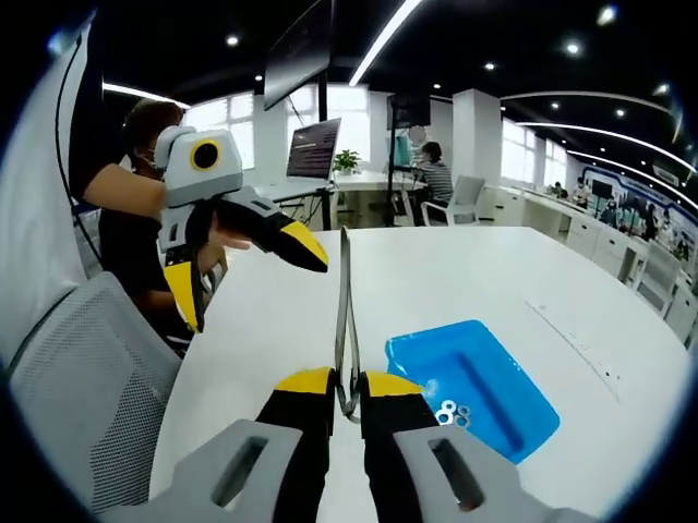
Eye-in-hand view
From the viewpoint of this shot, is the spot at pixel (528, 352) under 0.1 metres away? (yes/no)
No.
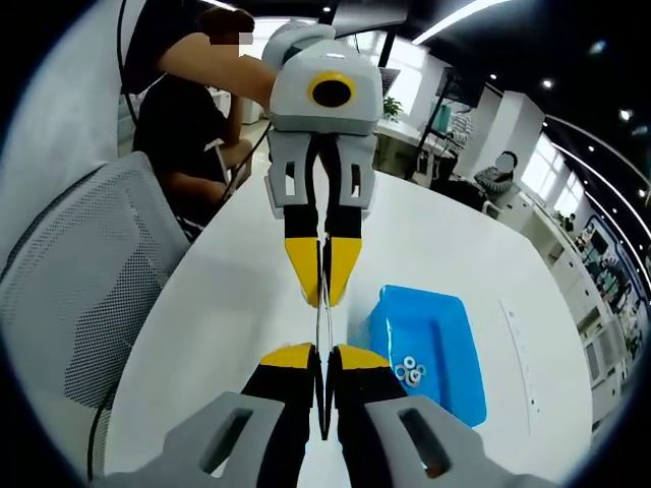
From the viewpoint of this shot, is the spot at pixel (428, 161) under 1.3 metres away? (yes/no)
No.
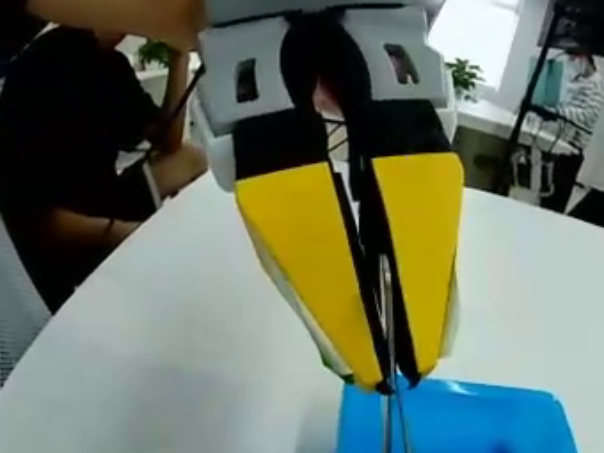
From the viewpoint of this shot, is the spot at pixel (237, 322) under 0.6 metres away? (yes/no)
Yes.
